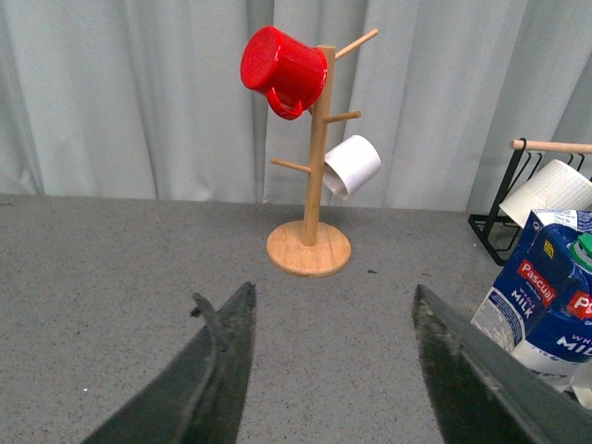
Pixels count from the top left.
Q1. In this wrist-cam shot, is the cup @ (352, 162) right of the fingers? True or false?
A1. True

Q2. How far is the red mug displaced vertically from the end effector's aim, in the end effector frame in centimetres? Round it.
A2. Up: 2 cm

Q3. Is the red mug right of the gripper or left of it?
A3. Left

